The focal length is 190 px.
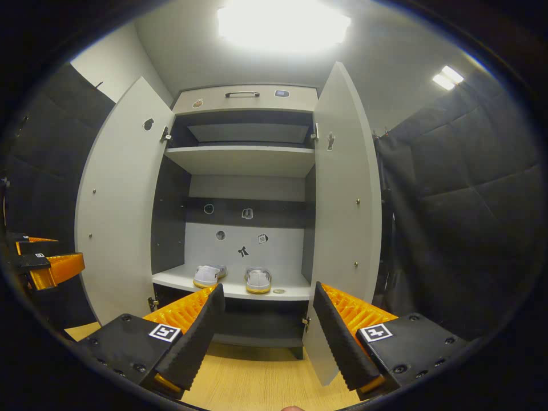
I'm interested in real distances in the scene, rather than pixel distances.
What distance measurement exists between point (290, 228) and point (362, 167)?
1.701 ft

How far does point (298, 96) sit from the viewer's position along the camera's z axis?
0.55 meters

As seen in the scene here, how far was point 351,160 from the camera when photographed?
26.0 cm

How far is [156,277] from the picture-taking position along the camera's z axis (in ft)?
1.38

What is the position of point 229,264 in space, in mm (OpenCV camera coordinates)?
(-175, 263, 678)

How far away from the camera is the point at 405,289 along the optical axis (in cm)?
74.8

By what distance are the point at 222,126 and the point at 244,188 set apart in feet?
0.98

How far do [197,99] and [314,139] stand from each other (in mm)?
462

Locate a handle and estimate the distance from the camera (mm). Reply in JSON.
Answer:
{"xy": [242, 93], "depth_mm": 537}

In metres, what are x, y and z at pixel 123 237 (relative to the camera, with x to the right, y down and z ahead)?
(-0.349, 0.081, 0.311)

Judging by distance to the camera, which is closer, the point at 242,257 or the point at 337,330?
the point at 337,330

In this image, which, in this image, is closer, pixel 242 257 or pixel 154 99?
pixel 154 99

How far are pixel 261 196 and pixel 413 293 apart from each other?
1.04 metres

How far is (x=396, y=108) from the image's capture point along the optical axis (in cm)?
92.3

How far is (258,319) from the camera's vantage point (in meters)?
0.53

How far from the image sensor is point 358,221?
23.1 cm

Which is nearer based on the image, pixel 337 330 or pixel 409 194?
pixel 337 330

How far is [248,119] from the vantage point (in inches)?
23.03

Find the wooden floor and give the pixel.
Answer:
(257, 377)
